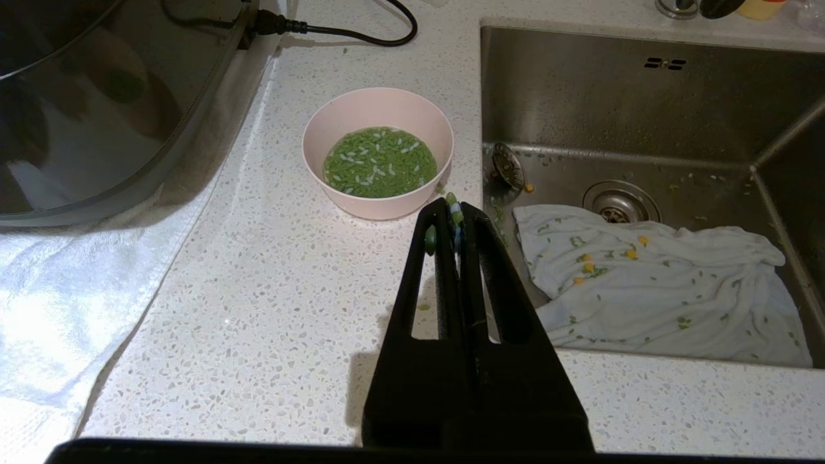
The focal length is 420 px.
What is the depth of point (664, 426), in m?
0.262
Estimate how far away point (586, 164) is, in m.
0.657
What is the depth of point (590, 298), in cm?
53.1
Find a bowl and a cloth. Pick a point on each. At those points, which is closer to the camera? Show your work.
Bowl: pixel (381, 207), depth ≈ 31.5 cm
Cloth: pixel (657, 283), depth ≈ 55.2 cm
Comparison: 31.5 < 55.2
Closer to the camera: bowl
